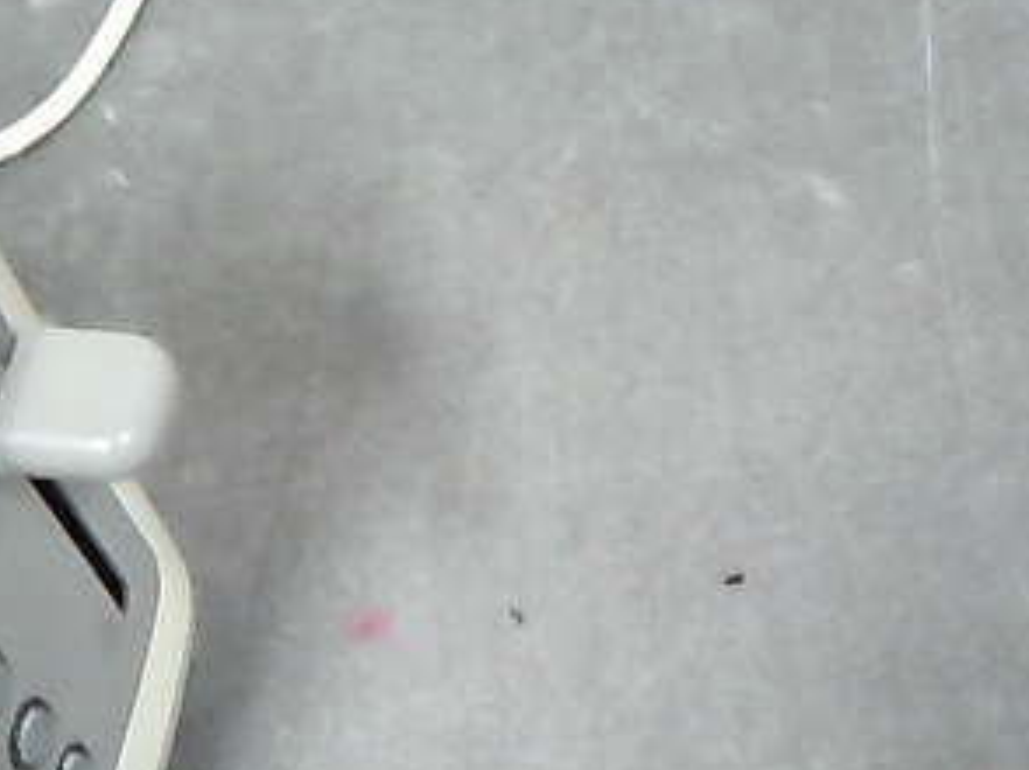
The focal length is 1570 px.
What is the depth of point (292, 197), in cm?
45.5
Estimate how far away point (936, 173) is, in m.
0.424
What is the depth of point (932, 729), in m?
0.350
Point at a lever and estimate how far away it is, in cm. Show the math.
Location: (82, 404)
Edges: (73, 479), (90, 329)
Size in pixels = √((90 − 73)² + (479 − 329)²) = 151 px
Actual size ≈ 2.6 cm
Depth = focal length × actual size / size in pixels = 1570 × 2.6 / 151 = 27.0 cm
